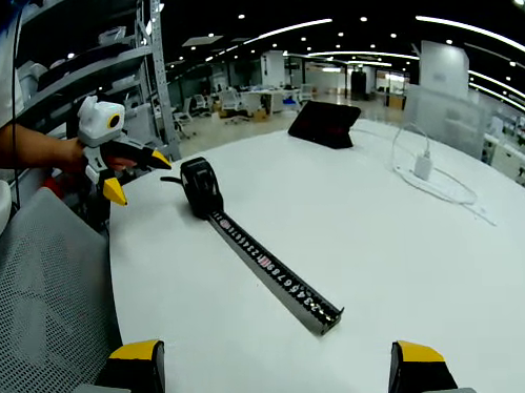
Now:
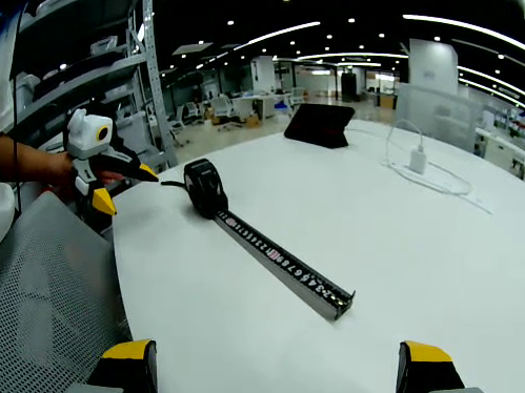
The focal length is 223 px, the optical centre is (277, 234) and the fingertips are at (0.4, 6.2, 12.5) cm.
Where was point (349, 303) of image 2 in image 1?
[337, 319]
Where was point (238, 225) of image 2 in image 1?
[231, 228]
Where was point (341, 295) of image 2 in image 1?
[330, 310]
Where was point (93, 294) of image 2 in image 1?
[87, 293]
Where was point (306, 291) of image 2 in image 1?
[294, 303]
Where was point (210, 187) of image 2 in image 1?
[205, 187]
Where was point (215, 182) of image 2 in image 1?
[210, 182]
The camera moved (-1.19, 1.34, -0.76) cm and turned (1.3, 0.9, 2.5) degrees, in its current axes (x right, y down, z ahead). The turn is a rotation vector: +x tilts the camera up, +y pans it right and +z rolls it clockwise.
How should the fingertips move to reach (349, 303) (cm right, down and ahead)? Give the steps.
In image 1: (337, 319)
Lens distortion: too large to triangulate
Depth ~ 18.7 cm
Right of the camera ~ 6.5 cm
Down from the camera ~ 6.2 cm
Offset = (right, down, depth) - fingertips = (6.5, 6.2, 18.7) - (0.4, 6.2, 12.5) = (6.1, 0.0, 6.2) cm
Would the fingertips close on that exact spot? no
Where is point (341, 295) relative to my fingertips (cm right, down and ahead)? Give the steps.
In image 1: (330, 310)
Lens distortion: small
Without the rotation = (330, 310) rotated by (-1.3, -0.9, -2.5) degrees = (330, 313)
Shift in y = 313 - 295 = 18 px
Pixels from centre = 313 - 234 = 79 px
Depth = (focal length * move down - pixels from centre * move ahead) / shift = (223 * 1.34 - 79 * (-0.76)) / 18 = (298.82 - (-60.04)) / 18 = 358.86 / 18 = 19.9 cm
Right of the camera ~ 6.0 cm
Down from the camera ~ 5.8 cm
Offset = (right, down, depth) - fingertips = (6.0, 5.8, 19.9) - (0.4, 6.2, 12.5) = (5.6, -0.4, 7.4) cm
Would the fingertips close on that exact spot? no
